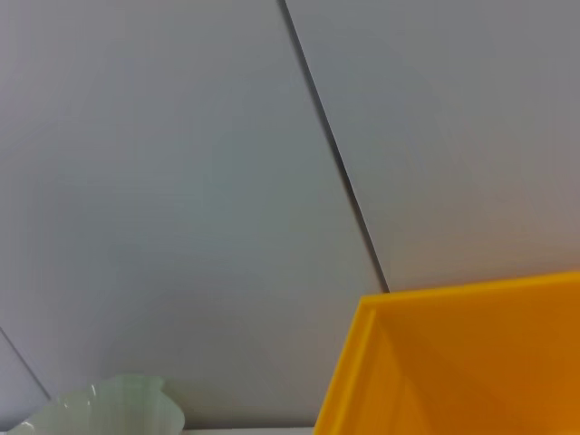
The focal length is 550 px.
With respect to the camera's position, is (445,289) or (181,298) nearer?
(445,289)

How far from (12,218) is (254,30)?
281mm

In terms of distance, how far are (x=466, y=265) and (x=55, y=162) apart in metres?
0.297

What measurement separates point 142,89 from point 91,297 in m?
0.208

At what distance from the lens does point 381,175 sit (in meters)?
0.313

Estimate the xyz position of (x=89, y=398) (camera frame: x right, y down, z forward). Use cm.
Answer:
(-18.8, 16.3, 50.4)

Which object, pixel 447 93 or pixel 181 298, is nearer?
pixel 447 93

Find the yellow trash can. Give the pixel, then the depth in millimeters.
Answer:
(471, 363), 326 millimeters

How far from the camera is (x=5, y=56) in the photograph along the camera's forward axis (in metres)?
0.378

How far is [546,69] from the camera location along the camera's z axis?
25.9cm

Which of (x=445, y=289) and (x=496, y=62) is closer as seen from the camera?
(x=496, y=62)

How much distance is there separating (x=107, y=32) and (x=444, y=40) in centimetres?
20.0

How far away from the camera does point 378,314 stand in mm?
332

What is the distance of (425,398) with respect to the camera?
0.347 meters

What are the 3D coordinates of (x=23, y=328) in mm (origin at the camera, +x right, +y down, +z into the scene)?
(-259, 104, 526)

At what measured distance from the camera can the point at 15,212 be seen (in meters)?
0.450

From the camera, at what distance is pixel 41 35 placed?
1.171ft

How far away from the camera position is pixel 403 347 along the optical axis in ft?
1.099
